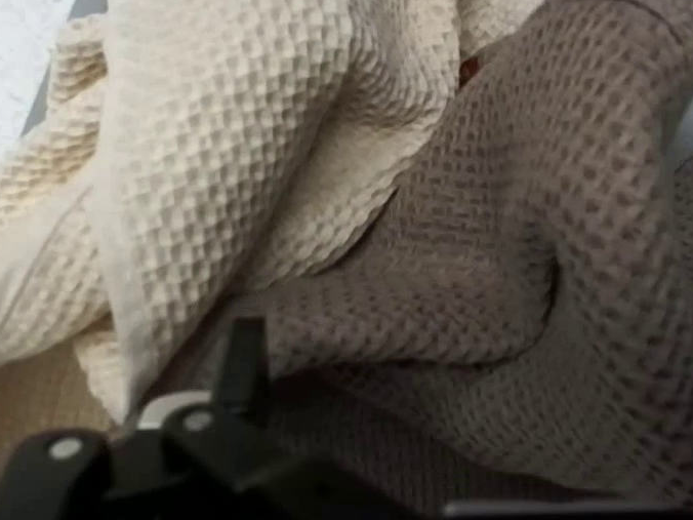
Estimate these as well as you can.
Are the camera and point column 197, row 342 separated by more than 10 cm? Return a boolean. True
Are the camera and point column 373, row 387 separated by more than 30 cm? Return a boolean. False
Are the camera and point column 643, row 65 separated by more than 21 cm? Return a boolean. False
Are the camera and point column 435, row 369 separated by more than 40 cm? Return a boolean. False
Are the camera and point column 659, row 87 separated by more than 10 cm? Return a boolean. True
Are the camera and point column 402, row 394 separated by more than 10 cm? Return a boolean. True
